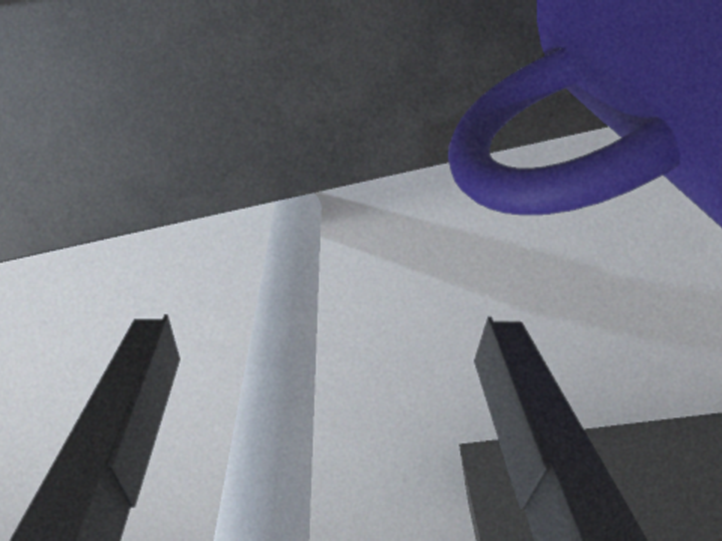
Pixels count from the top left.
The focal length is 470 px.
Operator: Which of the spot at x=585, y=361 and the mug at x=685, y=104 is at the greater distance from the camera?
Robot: spot at x=585, y=361
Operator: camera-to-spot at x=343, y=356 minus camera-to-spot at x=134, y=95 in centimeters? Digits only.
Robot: 103.6
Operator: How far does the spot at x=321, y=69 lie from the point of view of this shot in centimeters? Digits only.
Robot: 14.4
